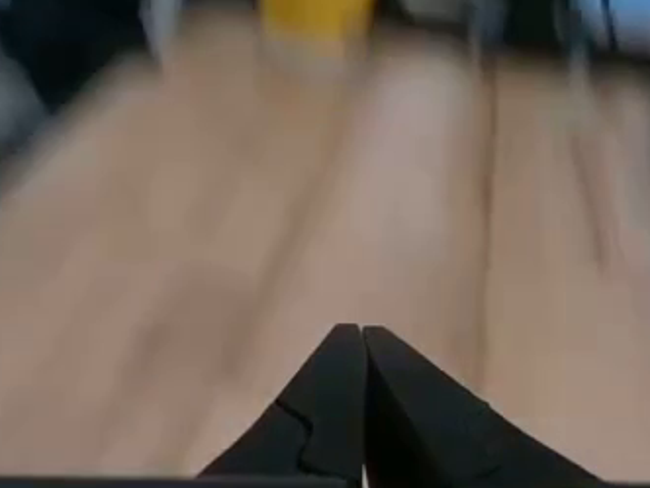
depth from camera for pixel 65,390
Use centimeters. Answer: 31.1 centimeters.
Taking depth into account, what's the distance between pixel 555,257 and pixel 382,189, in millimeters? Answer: Roughly 127 millimeters.
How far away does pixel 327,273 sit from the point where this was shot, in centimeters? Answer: Depth: 39.4 centimeters.
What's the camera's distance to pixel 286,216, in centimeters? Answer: 43.1 centimeters from the camera.
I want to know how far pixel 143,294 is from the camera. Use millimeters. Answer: Roughly 365 millimeters from the viewpoint.
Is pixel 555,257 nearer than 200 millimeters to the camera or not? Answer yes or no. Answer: no
